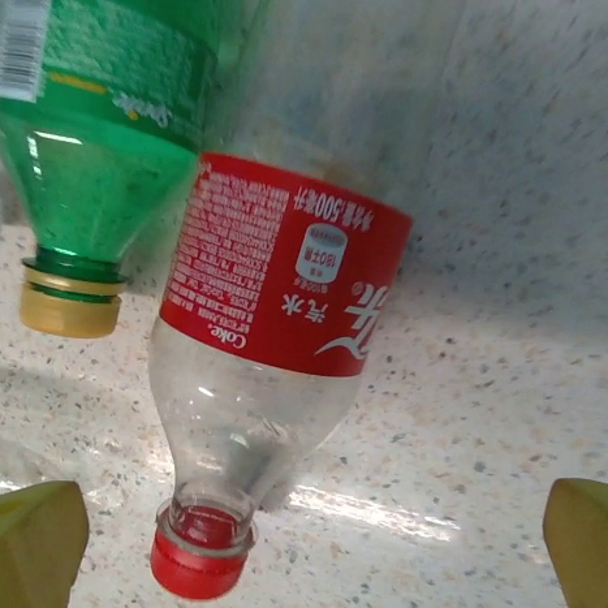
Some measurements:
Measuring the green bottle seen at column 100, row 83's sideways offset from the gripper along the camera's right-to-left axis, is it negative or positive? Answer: Positive.
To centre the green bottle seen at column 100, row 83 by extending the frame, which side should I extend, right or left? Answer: Left.
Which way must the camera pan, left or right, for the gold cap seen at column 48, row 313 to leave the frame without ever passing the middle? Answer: Right.
